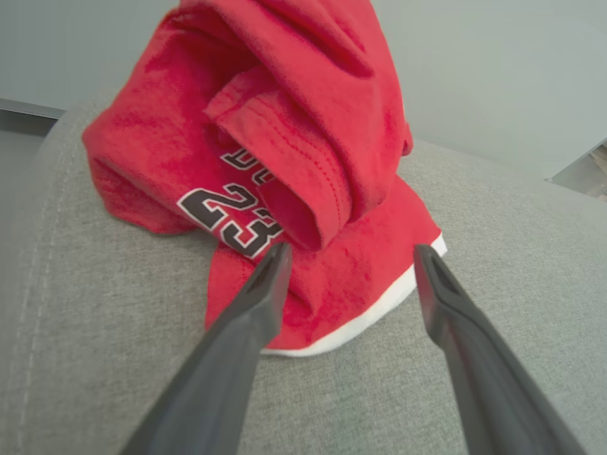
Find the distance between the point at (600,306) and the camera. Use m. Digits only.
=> 0.256
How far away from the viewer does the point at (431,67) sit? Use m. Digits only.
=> 0.538
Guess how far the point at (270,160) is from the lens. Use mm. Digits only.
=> 104
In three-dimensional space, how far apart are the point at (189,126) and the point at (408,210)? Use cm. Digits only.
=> 11.9
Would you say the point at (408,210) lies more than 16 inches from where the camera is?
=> No.
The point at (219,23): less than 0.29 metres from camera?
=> Yes.
